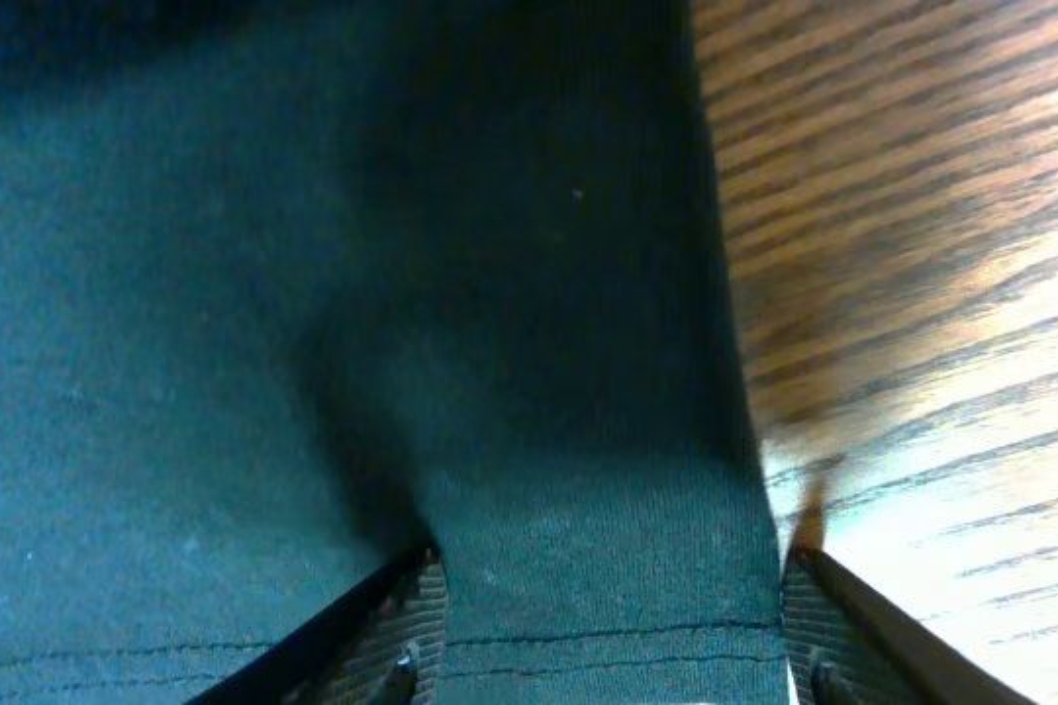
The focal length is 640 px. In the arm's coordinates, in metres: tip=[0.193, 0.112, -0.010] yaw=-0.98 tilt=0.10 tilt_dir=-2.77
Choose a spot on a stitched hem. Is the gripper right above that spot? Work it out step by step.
Stitched hem: at (598, 653)
Going straight down, the gripper lands at: (610, 583)
Error right in the picture ~ -0.001 m
Error up in the picture ~ -0.009 m
Picture right, in the arm's axes = (cos(yaw), sin(yaw)) = (cos(-0.98), sin(-0.98)) = (0.557, -0.830)
Picture up, in the arm's axes = (-sin(yaw), cos(yaw)) = (0.830, 0.557)
Move = error right * picture right + error up * picture up = -0.001 * (0.557, -0.830) + (-0.009) * (0.830, 0.557) = (-0.008, -0.004) m
Goal = tip + move = (0.193, 0.112) + (-0.008, -0.004) = (0.185, 0.108) m
Distance to move = sqrt((-0.008)**2 + (-0.004)**2) = 0.009 m
Lined up (within 0.02 m)? 0.009 < 0.02, so yes
